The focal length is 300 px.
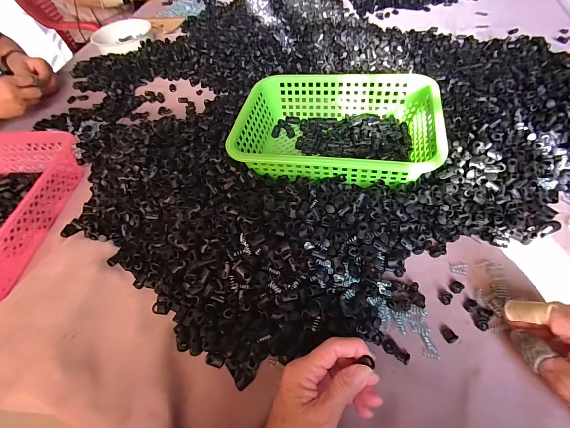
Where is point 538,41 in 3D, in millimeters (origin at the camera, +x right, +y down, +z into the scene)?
(574, -391, 680)

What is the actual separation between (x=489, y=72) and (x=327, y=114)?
13.72 inches

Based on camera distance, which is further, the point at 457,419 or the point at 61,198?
the point at 61,198

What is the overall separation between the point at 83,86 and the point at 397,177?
30.43 inches

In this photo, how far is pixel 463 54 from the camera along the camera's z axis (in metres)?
0.665

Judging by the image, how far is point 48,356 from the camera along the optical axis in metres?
0.339

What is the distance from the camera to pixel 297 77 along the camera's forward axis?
0.533m

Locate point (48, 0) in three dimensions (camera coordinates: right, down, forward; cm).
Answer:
(-95.7, -86.5, 121.3)

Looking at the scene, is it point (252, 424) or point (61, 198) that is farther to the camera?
point (61, 198)

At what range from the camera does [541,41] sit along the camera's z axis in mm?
680

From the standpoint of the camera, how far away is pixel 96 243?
16.64 inches

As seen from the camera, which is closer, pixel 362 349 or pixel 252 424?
pixel 362 349

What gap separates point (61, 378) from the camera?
12.97 inches

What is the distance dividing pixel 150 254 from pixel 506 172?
509 millimetres

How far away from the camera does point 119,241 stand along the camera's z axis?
1.398 ft

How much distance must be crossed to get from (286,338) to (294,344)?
0.011m

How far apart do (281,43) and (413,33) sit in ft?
1.061

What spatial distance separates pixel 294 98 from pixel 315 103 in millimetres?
39

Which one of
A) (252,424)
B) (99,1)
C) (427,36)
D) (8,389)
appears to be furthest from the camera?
(99,1)

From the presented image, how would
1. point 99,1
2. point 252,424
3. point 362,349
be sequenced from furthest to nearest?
1. point 99,1
2. point 252,424
3. point 362,349

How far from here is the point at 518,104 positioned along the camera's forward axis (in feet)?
1.695

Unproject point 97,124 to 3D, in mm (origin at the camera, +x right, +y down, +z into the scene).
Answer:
(-390, -185, 624)

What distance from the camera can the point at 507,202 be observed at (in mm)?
411
